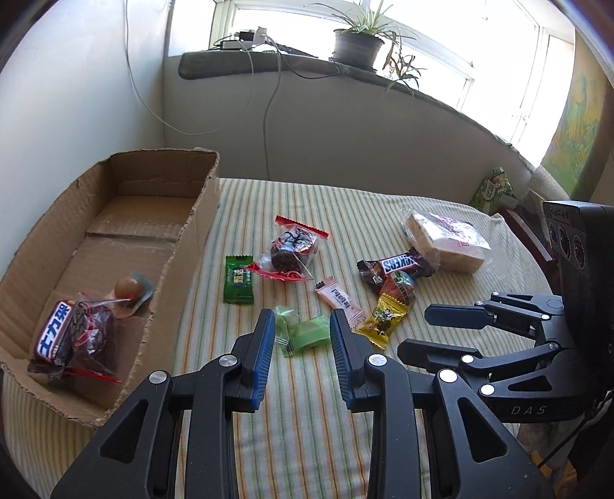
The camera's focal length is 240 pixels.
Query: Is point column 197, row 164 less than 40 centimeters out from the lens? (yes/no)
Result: yes
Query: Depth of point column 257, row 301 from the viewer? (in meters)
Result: I'd estimate 0.185 meters.
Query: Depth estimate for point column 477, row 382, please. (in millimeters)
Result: Close to 79 millimeters.
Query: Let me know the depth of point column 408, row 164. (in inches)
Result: Point column 408, row 164 sits about 26.6 inches away.
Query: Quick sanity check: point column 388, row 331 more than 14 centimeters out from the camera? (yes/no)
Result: yes
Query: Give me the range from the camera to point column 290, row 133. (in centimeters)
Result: About 56.7 centimeters from the camera.
